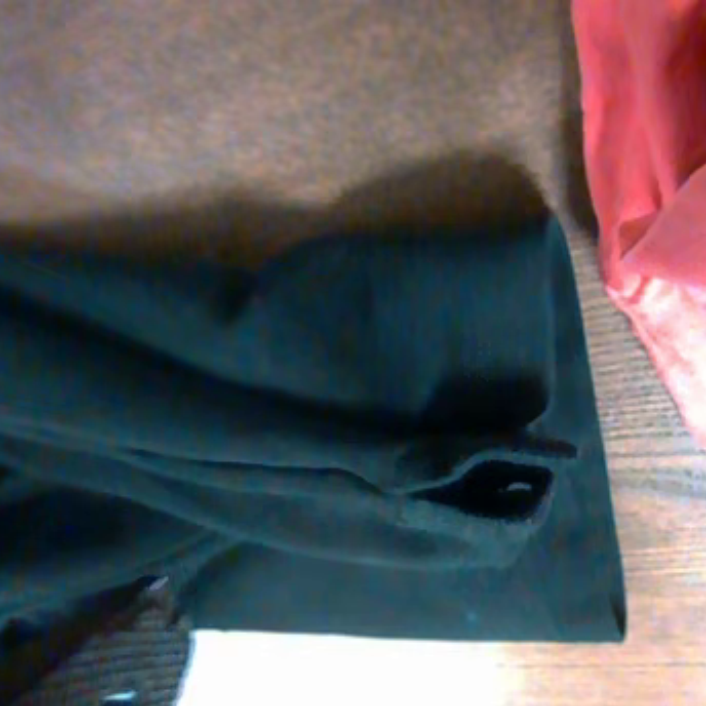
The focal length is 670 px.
Should the end effector go left or right so it's aligned with the black fabric at x=292, y=434?
Answer:
left
Is the gripper going to be short of the black fabric at x=292, y=434 even after moving 15 cm in the direction it points?
Answer:
nope
